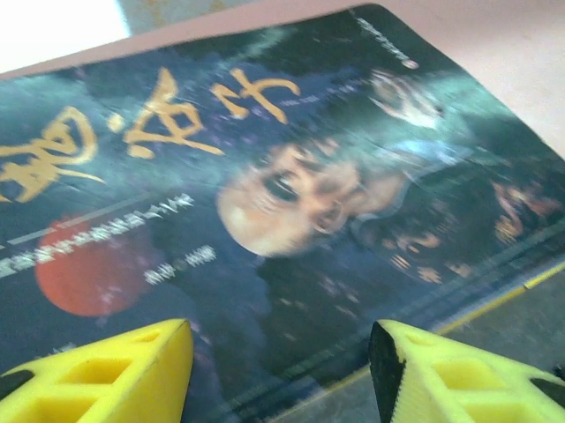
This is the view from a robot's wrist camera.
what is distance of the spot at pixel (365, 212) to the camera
4.6 in
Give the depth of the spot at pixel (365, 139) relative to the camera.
5.2 in
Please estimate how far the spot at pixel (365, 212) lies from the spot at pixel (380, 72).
2.8 in
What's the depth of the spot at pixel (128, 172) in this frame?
4.9 in
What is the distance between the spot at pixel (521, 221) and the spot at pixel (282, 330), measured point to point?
3.4 in
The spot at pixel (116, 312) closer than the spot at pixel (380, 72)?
Yes
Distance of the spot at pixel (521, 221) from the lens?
4.5 in
